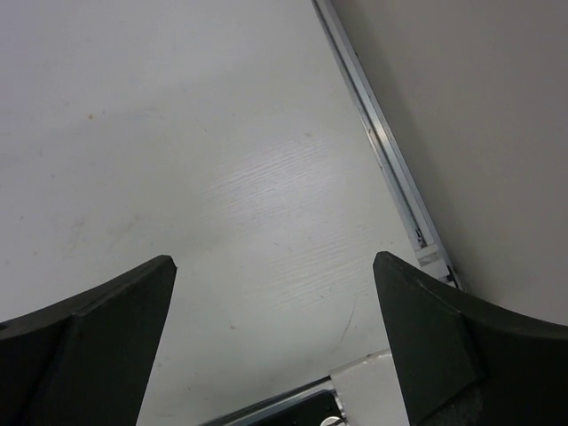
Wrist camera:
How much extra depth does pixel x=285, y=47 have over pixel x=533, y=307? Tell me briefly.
Something like 3.9 inches.
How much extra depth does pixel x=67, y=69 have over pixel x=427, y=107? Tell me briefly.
Something like 2.4 inches.
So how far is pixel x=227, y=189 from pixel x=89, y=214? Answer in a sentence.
It comes to 6.4 inches.
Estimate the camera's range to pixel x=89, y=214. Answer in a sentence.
The depth is 15.9 inches.
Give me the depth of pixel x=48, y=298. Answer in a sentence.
It's 15.5 inches away.
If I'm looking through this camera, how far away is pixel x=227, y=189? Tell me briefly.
16.0 inches.
